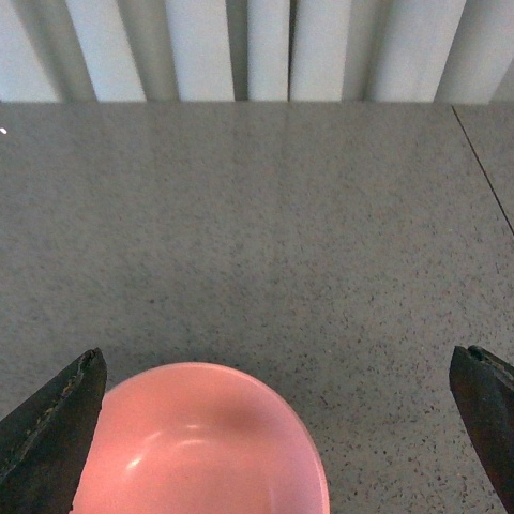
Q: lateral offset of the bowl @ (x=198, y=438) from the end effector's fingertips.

My estimate is 2.9 centimeters left.

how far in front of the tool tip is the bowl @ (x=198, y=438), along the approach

10.2 centimeters.

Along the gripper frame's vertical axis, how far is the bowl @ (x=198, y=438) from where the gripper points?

You'd move 16.2 centimeters down.

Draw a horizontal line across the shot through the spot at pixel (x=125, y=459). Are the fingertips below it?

No.

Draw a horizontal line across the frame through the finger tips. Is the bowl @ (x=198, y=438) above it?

No.

